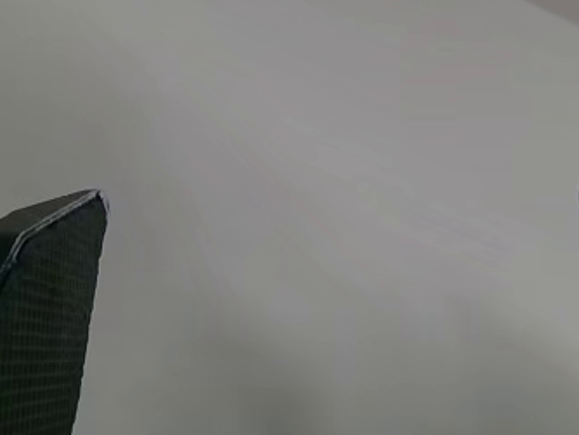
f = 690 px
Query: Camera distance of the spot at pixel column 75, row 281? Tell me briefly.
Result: The camera is 3.5 inches from the spot at pixel column 75, row 281.
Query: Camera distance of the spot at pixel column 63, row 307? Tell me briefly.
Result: The camera is 3.3 inches from the spot at pixel column 63, row 307.
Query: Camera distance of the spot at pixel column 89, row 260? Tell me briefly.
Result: The camera is 3.8 inches from the spot at pixel column 89, row 260.
